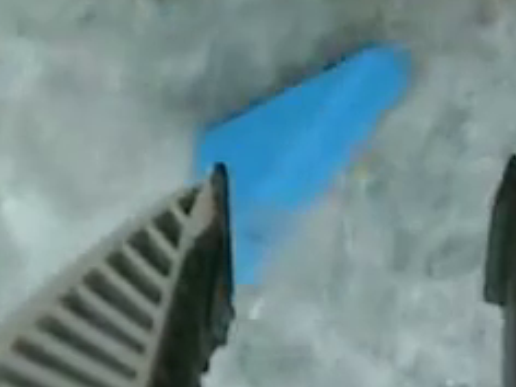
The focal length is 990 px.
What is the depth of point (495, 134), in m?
0.149
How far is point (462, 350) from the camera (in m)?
0.163
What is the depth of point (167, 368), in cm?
9.6
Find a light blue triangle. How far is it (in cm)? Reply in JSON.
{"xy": [300, 141], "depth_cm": 14.6}
